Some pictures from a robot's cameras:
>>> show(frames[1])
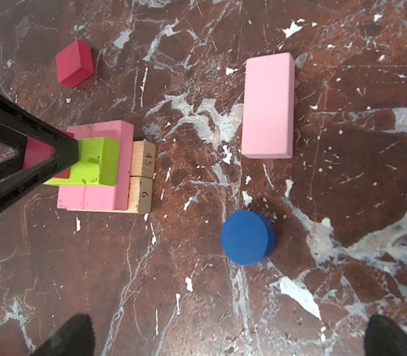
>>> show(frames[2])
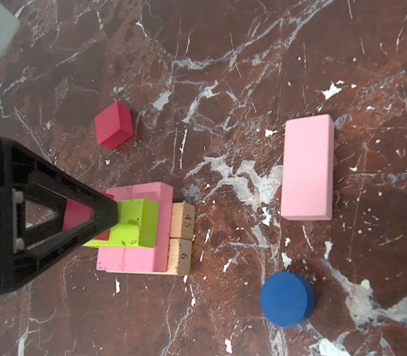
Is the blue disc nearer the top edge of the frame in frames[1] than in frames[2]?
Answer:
Yes.
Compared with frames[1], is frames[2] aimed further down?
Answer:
No.
